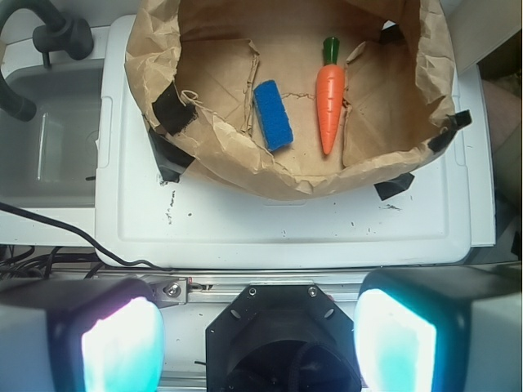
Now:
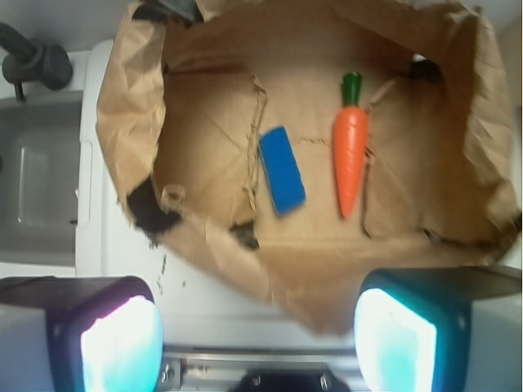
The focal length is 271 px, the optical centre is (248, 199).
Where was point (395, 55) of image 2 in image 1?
[366, 24]
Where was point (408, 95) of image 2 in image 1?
[378, 56]
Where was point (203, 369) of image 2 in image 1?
[206, 287]
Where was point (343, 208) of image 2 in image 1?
[325, 147]
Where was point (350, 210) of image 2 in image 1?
[331, 148]
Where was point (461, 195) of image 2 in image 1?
[420, 126]
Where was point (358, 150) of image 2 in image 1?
[336, 98]
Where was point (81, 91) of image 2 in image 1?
[102, 59]
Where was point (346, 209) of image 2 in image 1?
[327, 147]
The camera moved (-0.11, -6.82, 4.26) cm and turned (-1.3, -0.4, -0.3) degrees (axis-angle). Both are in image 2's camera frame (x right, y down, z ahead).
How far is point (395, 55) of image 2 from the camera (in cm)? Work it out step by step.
Same point in image 1: (366, 24)
Lens distortion: too large to triangulate
Depth ~ 23.7 cm
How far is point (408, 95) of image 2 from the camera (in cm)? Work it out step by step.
Same point in image 1: (378, 56)
Lens distortion: too large to triangulate
Depth ~ 24.3 cm
